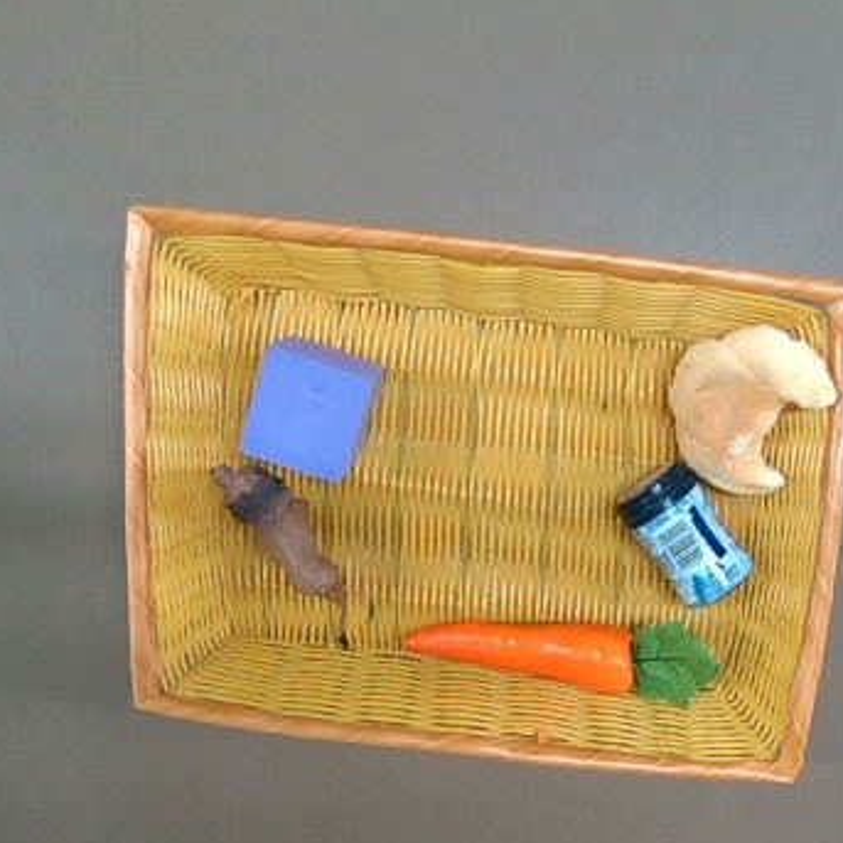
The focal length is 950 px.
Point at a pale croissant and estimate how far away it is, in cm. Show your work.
Location: (743, 404)
Edges: (697, 474), (787, 334)
Size in pixels = √((787 - 697)² + (474 - 334)²) = 166 px
Actual size ≈ 9.1 cm
Distance = focal length × actual size / size in pixels = 950 × 9.1 / 166 = 52.1 cm
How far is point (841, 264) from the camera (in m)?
0.549
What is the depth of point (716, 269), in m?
0.496
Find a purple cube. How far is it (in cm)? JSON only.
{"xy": [310, 411], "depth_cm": 50.7}
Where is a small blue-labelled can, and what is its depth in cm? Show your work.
Location: (684, 537)
Edges: (647, 482), (729, 592)
Size in pixels = √((729 - 647)² + (592 - 482)²) = 137 px
Actual size ≈ 7.8 cm
Distance = focal length × actual size / size in pixels = 950 × 7.8 / 137 = 54.1 cm
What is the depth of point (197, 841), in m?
0.615
